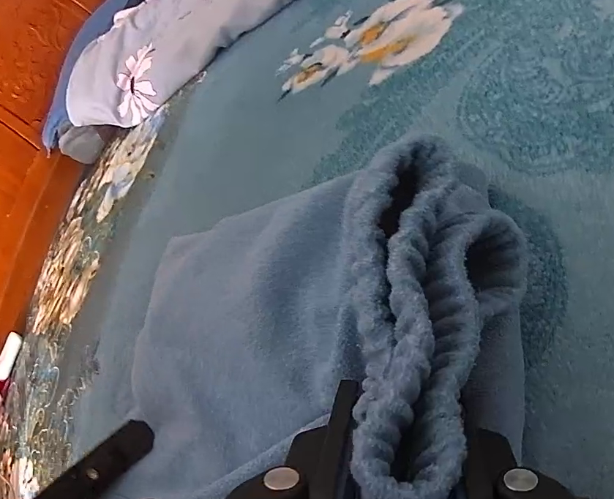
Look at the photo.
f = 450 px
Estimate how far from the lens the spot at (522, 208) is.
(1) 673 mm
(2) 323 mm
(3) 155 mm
(3)

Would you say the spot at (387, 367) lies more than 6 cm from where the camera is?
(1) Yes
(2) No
(1)

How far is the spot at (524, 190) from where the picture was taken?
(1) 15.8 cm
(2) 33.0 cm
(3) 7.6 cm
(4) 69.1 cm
(1)

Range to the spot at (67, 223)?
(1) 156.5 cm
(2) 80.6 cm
(2)

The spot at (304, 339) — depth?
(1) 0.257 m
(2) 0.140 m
(2)

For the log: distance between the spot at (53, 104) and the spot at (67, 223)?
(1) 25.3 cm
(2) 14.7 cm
(1)

